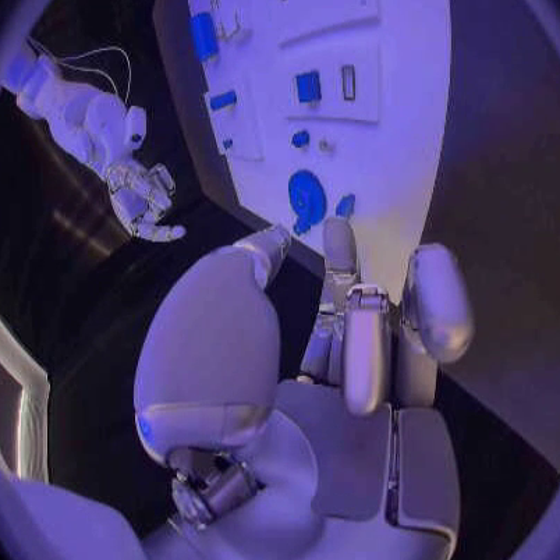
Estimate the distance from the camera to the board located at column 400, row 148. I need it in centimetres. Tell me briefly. 12.0 centimeters from the camera.
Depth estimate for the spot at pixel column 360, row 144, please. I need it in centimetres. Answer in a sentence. Its depth is about 14.8 centimeters.
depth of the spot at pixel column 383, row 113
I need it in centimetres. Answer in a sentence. The spot at pixel column 383, row 113 sits about 11.4 centimeters away.
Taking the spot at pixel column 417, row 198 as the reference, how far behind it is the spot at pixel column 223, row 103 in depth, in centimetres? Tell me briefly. 8.6 centimeters more distance.
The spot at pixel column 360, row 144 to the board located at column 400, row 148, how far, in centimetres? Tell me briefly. About 4.0 centimeters, straight-line.
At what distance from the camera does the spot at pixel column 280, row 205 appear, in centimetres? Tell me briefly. Close to 31.4 centimeters.
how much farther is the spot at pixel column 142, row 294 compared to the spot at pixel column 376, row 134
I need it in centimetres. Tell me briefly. Something like 81.7 centimeters.
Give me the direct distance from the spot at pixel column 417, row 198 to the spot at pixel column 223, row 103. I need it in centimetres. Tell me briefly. 26.4 centimeters or so.
